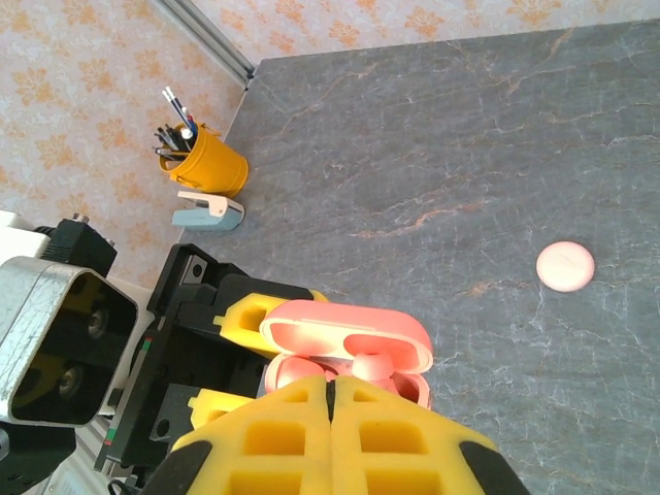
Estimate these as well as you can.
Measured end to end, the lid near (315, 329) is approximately 5.6 centimeters.
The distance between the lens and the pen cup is 65.3 centimeters.
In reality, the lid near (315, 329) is 1.8 centimeters wide.
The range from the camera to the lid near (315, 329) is 13.4 centimeters.
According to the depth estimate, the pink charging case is 13.1 centimeters from the camera.
